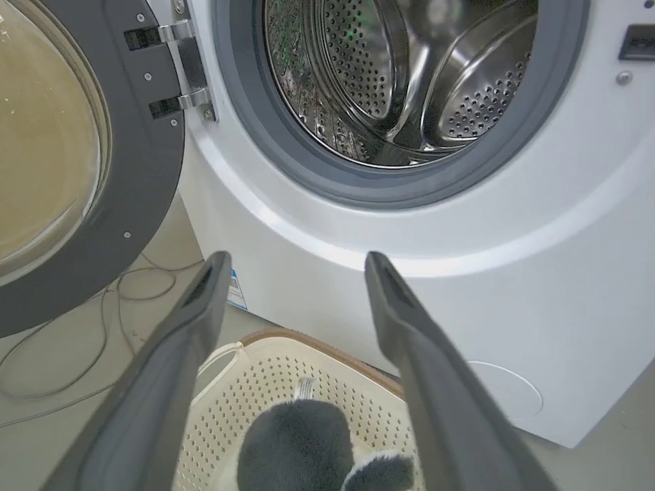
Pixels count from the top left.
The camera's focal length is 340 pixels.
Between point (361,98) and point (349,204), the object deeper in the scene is point (361,98).
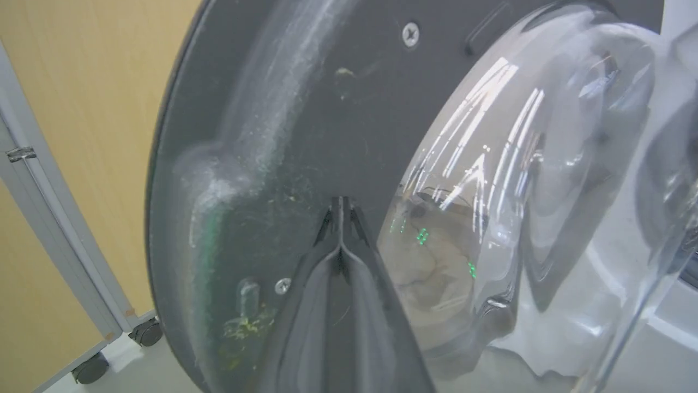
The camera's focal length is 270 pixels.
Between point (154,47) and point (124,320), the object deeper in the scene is point (124,320).
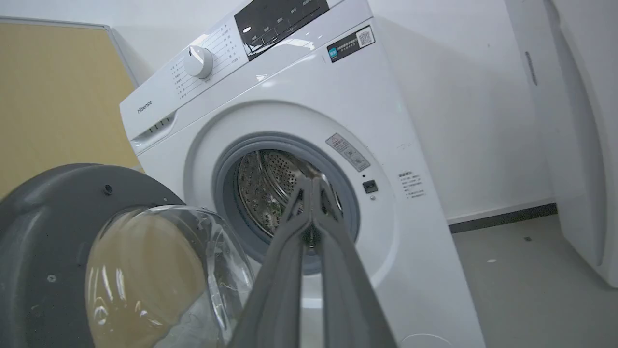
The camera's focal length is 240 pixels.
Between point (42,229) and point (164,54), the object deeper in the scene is point (164,54).
